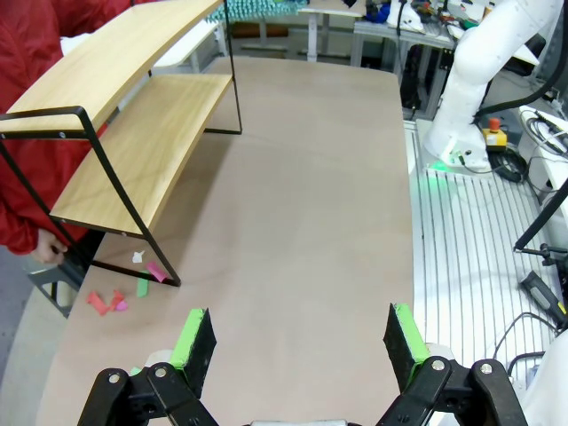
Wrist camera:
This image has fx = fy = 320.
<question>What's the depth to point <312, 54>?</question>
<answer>Point <312, 54> lies at roughly 1908 millimetres from the camera.</answer>
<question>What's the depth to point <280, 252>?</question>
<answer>Point <280, 252> lies at roughly 563 millimetres from the camera.</answer>
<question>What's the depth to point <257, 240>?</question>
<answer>Point <257, 240> lies at roughly 577 millimetres from the camera.</answer>
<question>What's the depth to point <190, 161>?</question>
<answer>Point <190, 161> lies at roughly 701 millimetres from the camera.</answer>
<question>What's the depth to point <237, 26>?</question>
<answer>Point <237, 26> lies at roughly 2991 millimetres from the camera.</answer>
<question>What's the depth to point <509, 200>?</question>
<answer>Point <509, 200> lies at roughly 813 millimetres from the camera.</answer>
